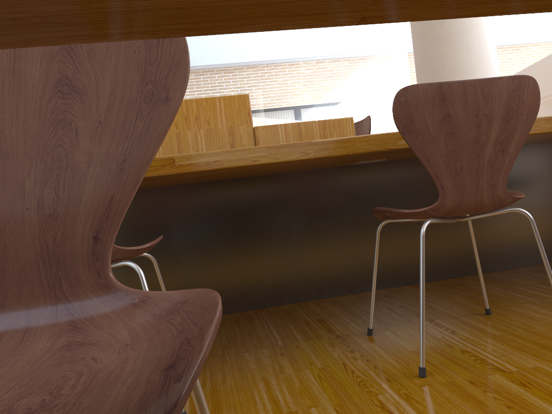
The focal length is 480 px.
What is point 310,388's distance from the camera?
3.76 ft

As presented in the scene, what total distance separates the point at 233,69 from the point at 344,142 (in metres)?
5.74

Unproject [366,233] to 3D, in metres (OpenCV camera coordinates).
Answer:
(0.39, 0.12, 2.08)

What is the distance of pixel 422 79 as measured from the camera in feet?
8.60

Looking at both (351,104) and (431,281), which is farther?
(351,104)

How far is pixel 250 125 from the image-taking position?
224 cm

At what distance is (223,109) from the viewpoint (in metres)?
2.22

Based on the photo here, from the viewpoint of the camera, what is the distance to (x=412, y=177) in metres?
2.11

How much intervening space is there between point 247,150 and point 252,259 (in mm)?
822

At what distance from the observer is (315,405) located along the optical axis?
106 cm

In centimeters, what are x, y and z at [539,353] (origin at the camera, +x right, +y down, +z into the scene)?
(66, 37, 119)

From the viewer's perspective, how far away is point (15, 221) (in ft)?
1.55

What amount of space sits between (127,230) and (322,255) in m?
0.82

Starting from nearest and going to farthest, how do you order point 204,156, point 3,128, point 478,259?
1. point 3,128
2. point 204,156
3. point 478,259

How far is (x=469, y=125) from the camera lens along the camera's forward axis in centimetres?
115

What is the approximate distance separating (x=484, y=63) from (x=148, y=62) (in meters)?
2.38

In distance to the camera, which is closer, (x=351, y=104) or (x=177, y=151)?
(x=177, y=151)

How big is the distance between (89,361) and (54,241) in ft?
0.54

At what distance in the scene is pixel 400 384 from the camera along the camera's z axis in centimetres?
111

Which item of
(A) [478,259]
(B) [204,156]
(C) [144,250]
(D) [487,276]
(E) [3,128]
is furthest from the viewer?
(D) [487,276]

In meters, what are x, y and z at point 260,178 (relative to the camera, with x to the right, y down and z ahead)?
(-0.06, -0.12, 2.01)

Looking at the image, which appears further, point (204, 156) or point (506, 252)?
point (506, 252)

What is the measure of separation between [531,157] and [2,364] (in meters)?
2.33
